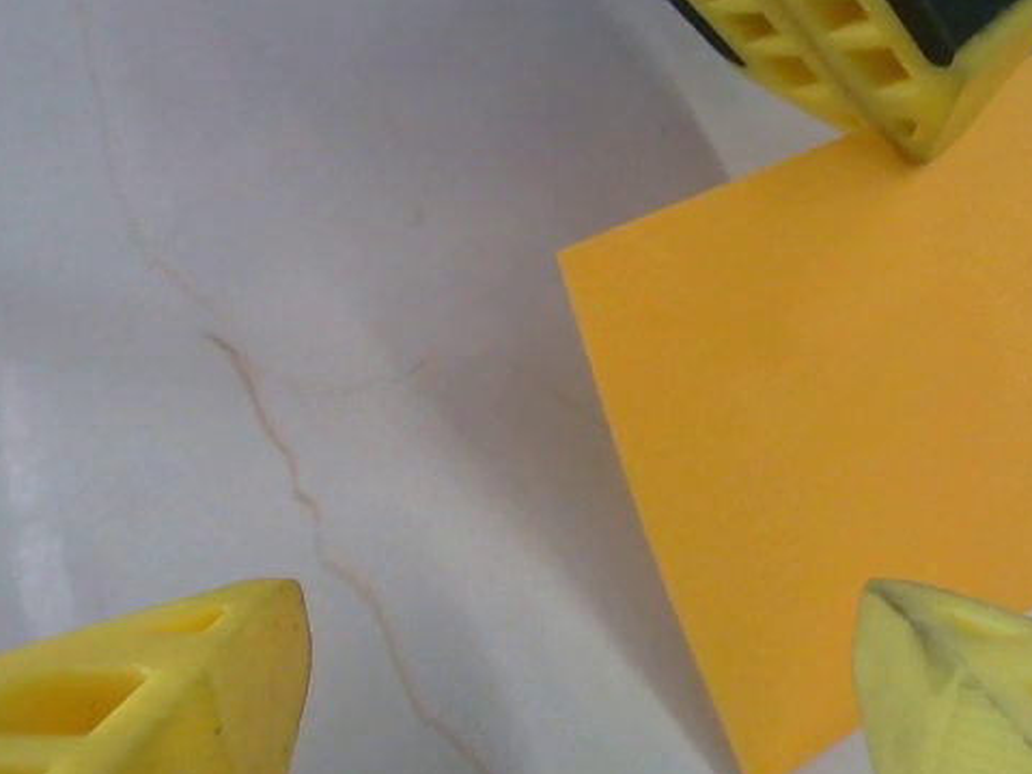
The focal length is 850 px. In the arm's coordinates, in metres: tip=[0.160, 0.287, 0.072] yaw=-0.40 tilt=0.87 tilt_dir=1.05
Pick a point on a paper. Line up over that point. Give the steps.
Paper: pixel (959, 374)
Where the gripper would land: (528, 642)
Gap right in the picture: about 0.077 m
Gap up in the picture: about 0.048 m
Picture right, in the arm's axes = (cos(yaw), sin(yaw)) = (cos(-0.40), sin(-0.40)) = (0.921, -0.389)
Picture up, in the arm's axes = (-sin(yaw), cos(yaw)) = (0.389, 0.921)
Move = gap right * picture right + gap up * picture up = 0.077 * (0.921, -0.389) + 0.048 * (0.389, 0.921) = (0.090, 0.014) m
Target = tip + move = (0.160, 0.287) + (0.090, 0.014) = (0.250, 0.301) m
Distance to move = sqrt(0.090^2 + 0.014^2) = 0.091 m
Lined up to begin with (within 0.02 m)? 0.091 >= 0.02, so no
